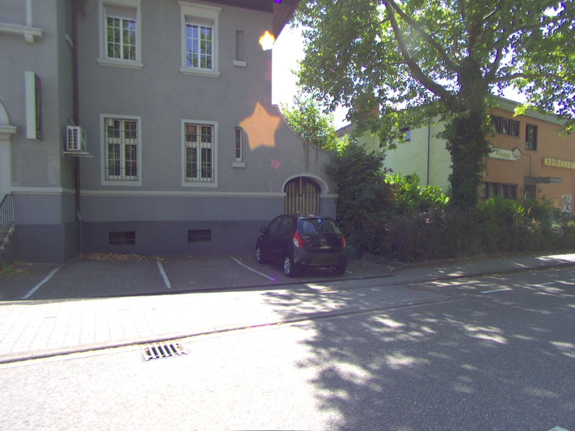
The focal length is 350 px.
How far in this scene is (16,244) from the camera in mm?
9070

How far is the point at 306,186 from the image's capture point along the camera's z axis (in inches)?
554

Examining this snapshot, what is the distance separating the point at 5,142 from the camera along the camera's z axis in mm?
8932

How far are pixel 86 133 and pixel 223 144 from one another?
434 centimetres

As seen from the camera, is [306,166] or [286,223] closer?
[286,223]

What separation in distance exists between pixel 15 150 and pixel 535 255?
16.9 meters

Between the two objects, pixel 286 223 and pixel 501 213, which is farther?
pixel 501 213

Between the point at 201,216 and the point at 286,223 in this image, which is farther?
the point at 201,216

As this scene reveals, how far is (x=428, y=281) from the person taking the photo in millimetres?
8261

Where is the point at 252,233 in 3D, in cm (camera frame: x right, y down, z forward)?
(-126, 62, 1269)

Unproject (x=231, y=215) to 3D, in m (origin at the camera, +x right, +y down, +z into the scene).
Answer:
(-2.01, 0.00, 12.50)

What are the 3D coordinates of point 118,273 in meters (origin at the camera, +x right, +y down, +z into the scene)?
(-4.07, 1.34, 8.32)

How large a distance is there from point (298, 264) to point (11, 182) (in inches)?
306

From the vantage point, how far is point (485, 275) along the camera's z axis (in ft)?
30.5

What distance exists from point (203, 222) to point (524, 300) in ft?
30.1

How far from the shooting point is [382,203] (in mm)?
14299

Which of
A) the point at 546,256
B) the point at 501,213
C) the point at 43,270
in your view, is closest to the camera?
the point at 43,270

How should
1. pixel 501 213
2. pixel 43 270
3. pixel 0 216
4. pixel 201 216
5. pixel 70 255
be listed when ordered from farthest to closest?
pixel 501 213
pixel 201 216
pixel 70 255
pixel 0 216
pixel 43 270

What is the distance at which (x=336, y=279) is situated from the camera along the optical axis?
27.4 ft

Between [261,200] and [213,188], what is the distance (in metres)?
1.75

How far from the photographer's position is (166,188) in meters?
11.7

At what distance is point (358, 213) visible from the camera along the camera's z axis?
42.5ft

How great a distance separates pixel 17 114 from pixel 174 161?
4.35 m
